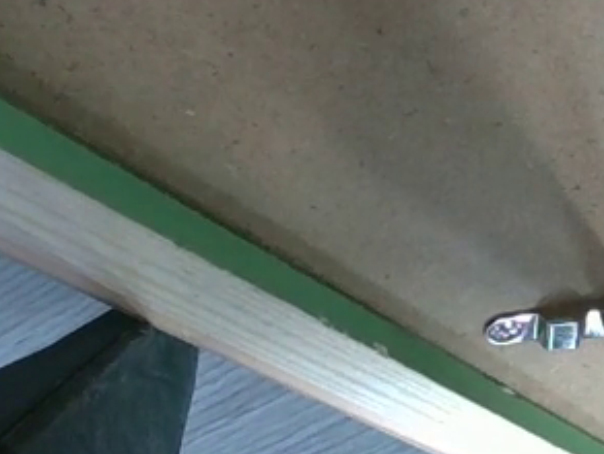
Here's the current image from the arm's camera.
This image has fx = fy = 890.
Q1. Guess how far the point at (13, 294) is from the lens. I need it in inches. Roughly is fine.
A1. 6

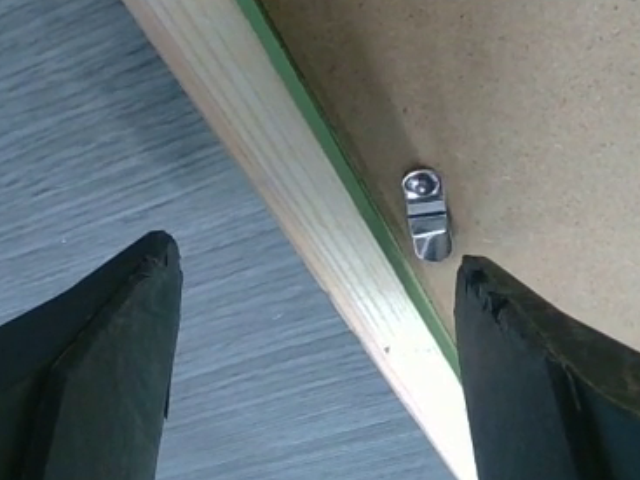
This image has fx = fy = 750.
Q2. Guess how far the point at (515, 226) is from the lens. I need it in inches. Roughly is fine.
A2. 6

